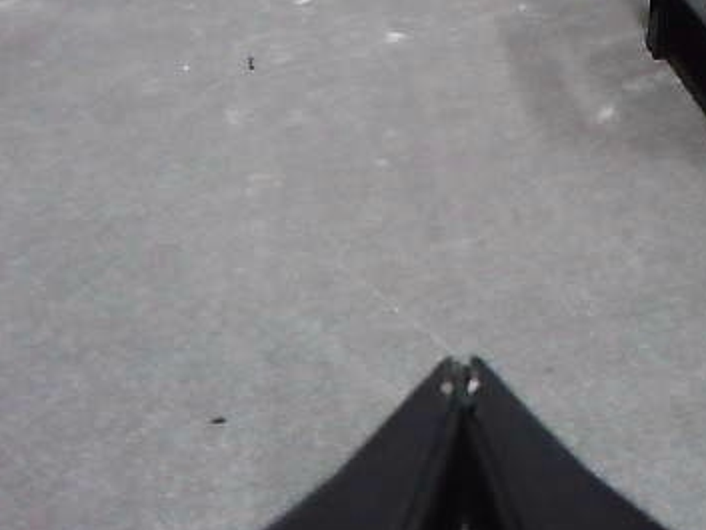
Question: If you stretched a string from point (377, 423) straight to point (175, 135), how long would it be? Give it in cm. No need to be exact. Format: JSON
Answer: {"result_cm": 20}

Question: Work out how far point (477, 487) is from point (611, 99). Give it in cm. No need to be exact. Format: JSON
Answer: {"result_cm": 32}

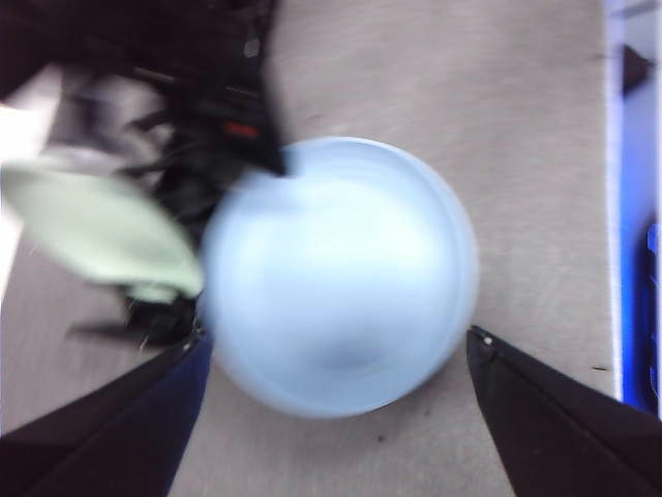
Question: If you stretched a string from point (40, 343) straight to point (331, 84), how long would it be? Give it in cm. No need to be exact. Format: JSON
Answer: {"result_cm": 49}

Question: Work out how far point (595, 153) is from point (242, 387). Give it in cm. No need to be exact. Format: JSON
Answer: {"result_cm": 34}

